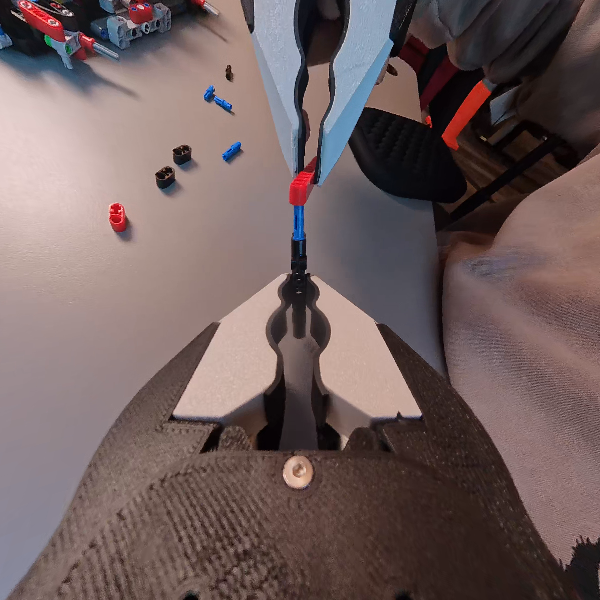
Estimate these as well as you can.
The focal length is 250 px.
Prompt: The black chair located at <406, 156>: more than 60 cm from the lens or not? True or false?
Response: false

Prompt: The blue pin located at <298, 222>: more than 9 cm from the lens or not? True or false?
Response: true

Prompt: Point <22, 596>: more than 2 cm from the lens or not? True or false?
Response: true

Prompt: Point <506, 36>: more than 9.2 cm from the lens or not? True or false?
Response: true

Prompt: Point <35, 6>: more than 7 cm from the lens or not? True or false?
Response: true

